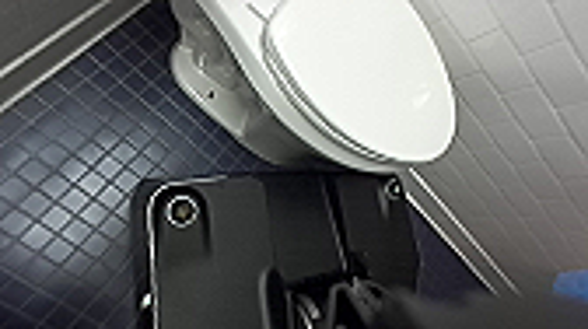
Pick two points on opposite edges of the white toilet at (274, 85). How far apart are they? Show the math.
Actual size ≈ 67.6 cm
Opposite edges: (180, 85), (449, 85)
Size in the image = 449 - 180 = 269 px
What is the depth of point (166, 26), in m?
0.884
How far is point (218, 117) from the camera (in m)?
0.893
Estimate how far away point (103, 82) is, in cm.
78.8
